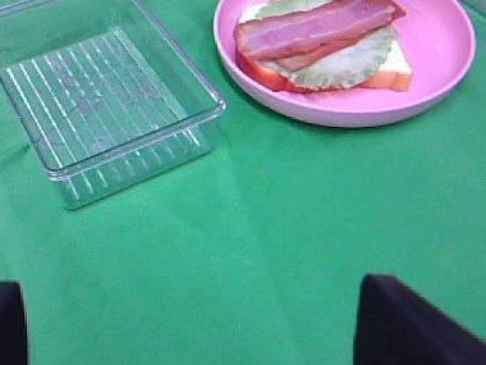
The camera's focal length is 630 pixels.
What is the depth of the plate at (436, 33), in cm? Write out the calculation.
True span ~ 20.5 cm
Opposite edges: (215, 17), (469, 64)
Span in the image = sqrt((469 - 215)**2 + (64 - 17)**2) = 258 px
Distance from the camera = focal length * true span / span in the image = 630 * 20.5 / 258 = 50.1 cm
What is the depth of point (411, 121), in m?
0.492
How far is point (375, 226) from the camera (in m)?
0.429
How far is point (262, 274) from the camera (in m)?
0.406
